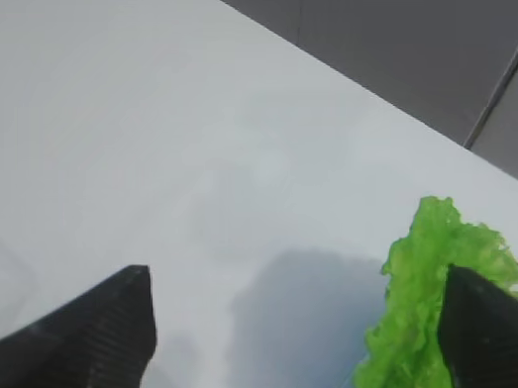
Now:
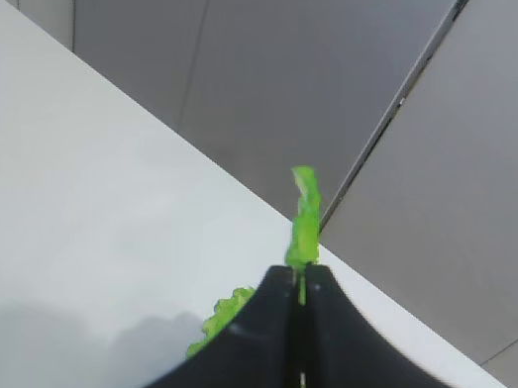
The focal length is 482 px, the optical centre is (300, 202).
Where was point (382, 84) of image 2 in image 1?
out of view
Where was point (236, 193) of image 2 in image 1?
[376, 109]
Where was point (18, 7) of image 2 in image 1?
out of view
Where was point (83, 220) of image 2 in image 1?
[214, 151]
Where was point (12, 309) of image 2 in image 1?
[154, 248]
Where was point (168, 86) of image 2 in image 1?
[281, 18]
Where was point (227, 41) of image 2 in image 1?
out of view
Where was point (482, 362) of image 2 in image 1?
out of view
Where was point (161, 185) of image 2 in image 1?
[291, 107]
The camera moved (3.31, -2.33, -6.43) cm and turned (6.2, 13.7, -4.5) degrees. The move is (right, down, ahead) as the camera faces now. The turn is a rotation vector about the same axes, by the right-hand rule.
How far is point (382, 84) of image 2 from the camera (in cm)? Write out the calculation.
Same point in image 1: out of view, so can't triangulate
Depth by eye ≈ 69.6 cm
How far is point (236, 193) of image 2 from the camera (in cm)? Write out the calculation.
Same point in image 1: (376, 109)
Lens distortion: small
Corrected for the turn = (376, 109) rotated by (-6.2, -13.7, 4.5) degrees = (265, 165)
Shift in x = 265 − 236 = 29 px
Pixels from centre = 265 − 300 = -35 px
Depth = (focal length × move right − pixels from centre × move ahead) / shift = (482 × 3.31 − (-35) × (-6.43)) / 29 = (1595.42 − 225.05) / 29 = 1370.37 / 29 = 47.3 cm
